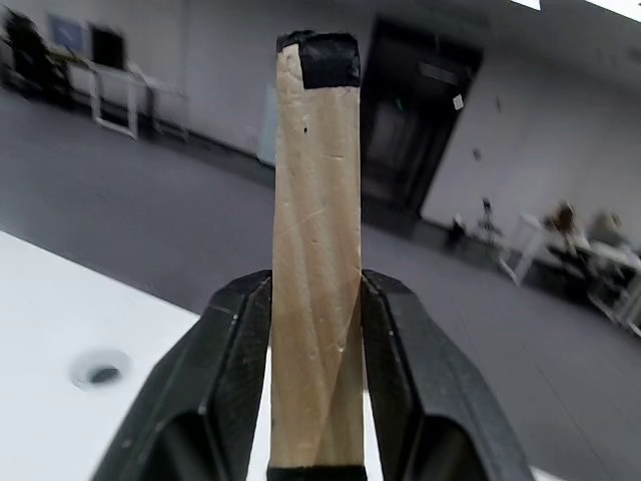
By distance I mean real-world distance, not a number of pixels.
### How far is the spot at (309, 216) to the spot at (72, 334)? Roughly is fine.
approx. 395 millimetres

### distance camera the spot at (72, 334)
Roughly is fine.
approx. 350 millimetres

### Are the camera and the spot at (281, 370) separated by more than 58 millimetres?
yes

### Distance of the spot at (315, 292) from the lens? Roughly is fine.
approx. 89 millimetres

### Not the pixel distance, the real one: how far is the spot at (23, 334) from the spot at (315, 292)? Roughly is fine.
approx. 408 millimetres

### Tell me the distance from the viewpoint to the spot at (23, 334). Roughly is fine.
approx. 329 millimetres

